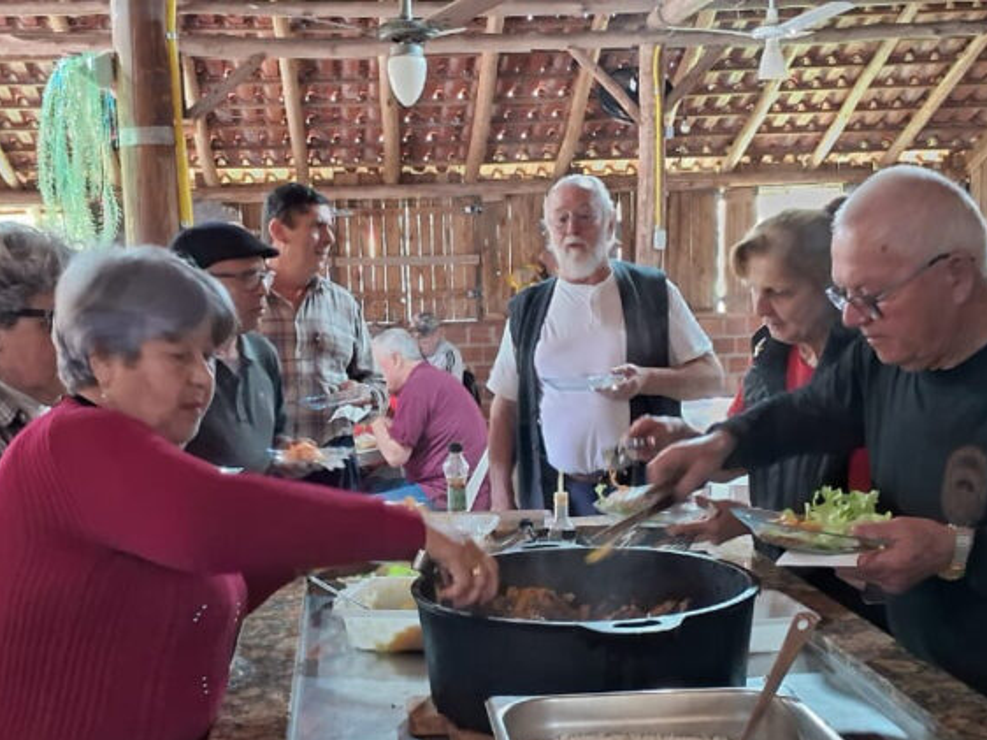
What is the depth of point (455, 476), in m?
3.615
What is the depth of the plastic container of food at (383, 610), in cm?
200.4
